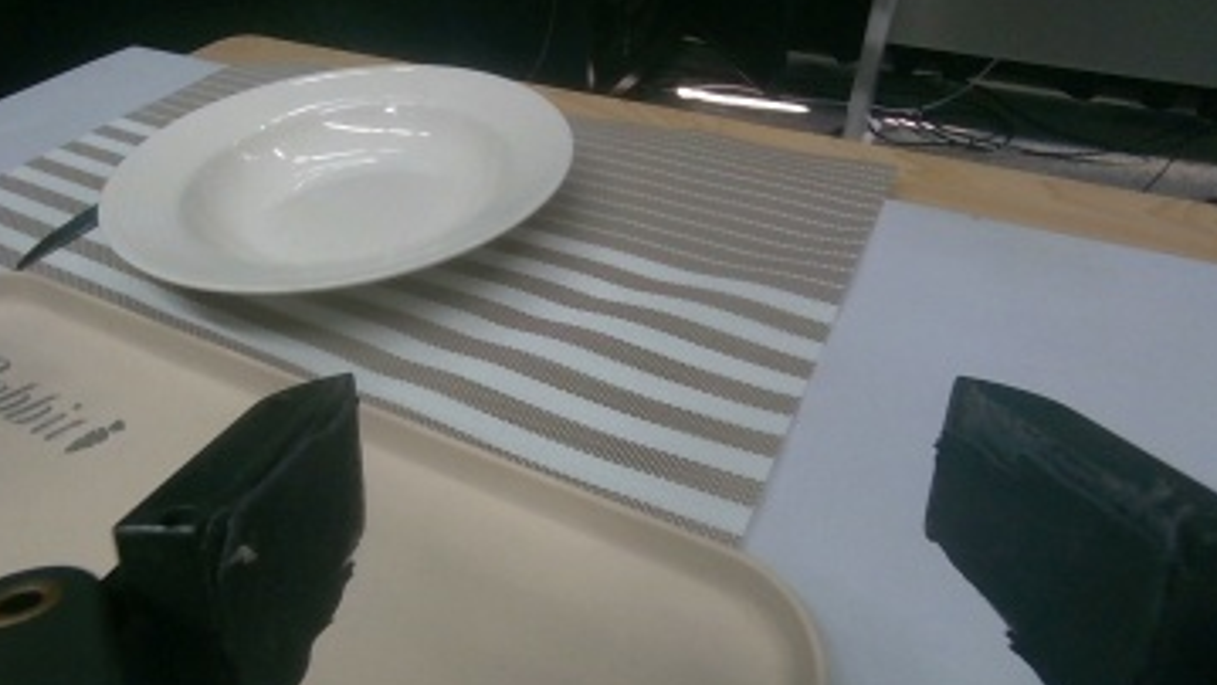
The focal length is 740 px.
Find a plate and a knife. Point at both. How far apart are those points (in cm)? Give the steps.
Plate: at (347, 174), depth ≈ 38.6 cm
Knife: at (66, 235), depth ≈ 36.5 cm
Gap across the image ≈ 13.9 cm
Depth gap = 38.6 − 36.5 = 2.1 cm
Straight-line distance = √(gap across the image² + depth gap²) = √(13.9² + 2.1²) = 14.1 cm
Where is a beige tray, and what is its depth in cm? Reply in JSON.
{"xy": [564, 646], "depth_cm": 20.0}
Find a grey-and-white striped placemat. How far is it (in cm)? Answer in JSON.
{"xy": [601, 347], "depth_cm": 28.9}
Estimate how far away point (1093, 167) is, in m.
1.57
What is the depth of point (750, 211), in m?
0.36
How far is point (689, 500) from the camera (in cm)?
23.6
